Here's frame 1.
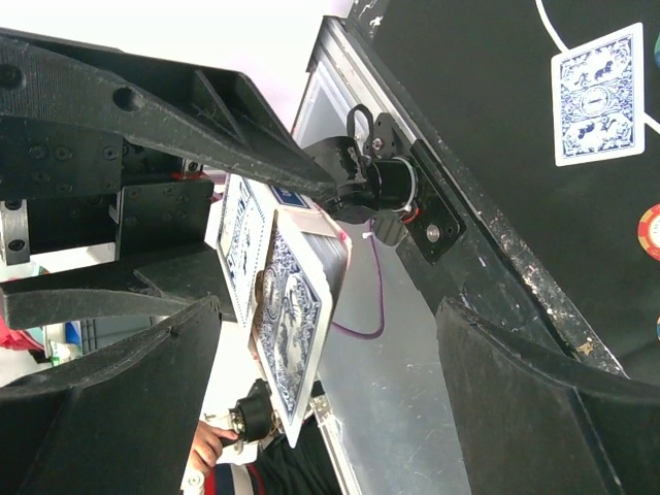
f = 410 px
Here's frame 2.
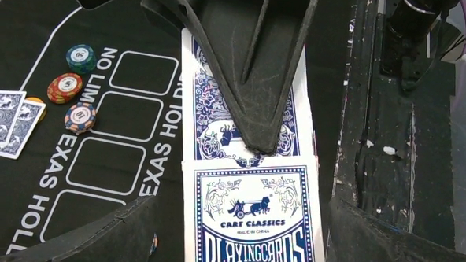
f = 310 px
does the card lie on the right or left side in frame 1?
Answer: Right
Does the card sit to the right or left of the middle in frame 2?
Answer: Left
